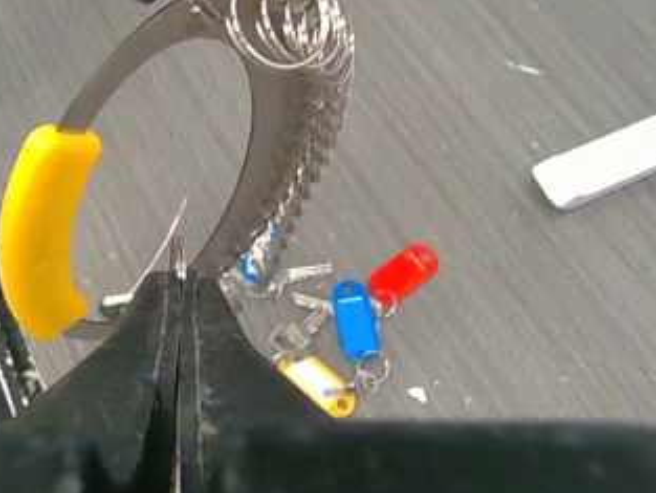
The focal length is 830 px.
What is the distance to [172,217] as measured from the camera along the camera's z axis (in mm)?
510

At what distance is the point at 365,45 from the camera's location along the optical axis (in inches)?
22.69

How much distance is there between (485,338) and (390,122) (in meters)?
0.153

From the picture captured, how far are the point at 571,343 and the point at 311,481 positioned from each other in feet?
1.592

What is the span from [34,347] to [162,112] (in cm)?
17.8

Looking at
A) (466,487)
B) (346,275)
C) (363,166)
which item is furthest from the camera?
(363,166)

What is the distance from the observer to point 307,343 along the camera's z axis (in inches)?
18.89

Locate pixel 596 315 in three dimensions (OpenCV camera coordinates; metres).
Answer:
(0.151, 0.039, 0.506)

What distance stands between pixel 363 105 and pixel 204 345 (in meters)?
0.465

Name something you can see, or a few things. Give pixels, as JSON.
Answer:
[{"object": "keyring", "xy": [292, 78]}]

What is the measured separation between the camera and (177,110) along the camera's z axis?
544 millimetres

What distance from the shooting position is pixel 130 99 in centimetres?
54.4

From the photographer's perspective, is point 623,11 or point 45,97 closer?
point 45,97

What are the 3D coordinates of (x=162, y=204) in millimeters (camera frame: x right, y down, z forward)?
(-105, -26, 513)

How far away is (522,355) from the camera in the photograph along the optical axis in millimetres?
492

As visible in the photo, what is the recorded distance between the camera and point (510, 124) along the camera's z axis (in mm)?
557

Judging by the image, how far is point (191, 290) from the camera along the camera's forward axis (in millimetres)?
130

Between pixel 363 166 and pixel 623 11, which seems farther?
pixel 623 11
